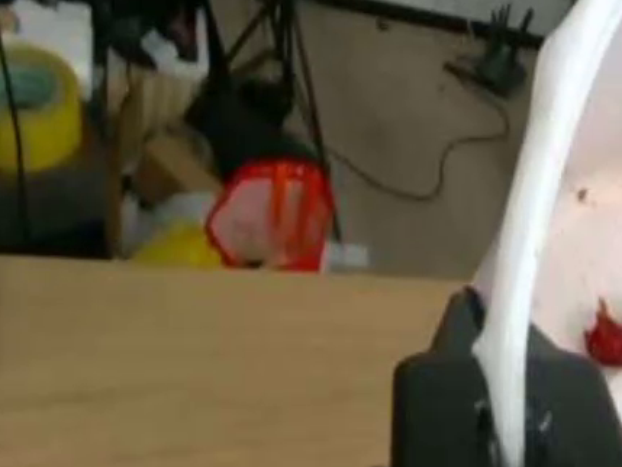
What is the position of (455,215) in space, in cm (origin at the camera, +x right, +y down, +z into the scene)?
(48.6, -4.5, 231.3)

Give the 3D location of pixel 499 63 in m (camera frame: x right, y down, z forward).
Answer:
(0.806, -0.542, 2.978)

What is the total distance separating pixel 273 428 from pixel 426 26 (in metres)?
2.774

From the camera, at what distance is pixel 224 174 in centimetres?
193.8

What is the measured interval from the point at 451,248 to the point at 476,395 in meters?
2.128

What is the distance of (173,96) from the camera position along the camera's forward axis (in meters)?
1.992

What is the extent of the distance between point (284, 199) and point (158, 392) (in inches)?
42.95

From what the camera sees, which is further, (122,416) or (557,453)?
(122,416)

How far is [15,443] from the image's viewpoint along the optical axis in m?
0.511

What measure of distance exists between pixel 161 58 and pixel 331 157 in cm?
60.7

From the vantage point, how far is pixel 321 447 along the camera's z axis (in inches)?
20.96

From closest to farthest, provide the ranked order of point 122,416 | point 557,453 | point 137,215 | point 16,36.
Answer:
1. point 557,453
2. point 122,416
3. point 16,36
4. point 137,215

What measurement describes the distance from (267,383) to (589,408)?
1.529ft

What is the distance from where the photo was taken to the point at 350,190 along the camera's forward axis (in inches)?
89.09

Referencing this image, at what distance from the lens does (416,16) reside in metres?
3.096

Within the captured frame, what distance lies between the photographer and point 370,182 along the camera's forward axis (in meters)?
2.323

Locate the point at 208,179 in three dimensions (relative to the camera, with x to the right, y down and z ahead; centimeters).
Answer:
(-24.2, -9.5, 180.8)

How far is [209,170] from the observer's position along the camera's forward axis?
1883mm

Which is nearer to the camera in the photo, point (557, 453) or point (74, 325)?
point (557, 453)

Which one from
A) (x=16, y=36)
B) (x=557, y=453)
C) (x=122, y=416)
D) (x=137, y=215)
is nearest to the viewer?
(x=557, y=453)

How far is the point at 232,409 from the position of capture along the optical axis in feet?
1.776

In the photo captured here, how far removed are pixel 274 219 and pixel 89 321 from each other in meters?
1.067

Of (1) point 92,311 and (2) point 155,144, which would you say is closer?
(1) point 92,311
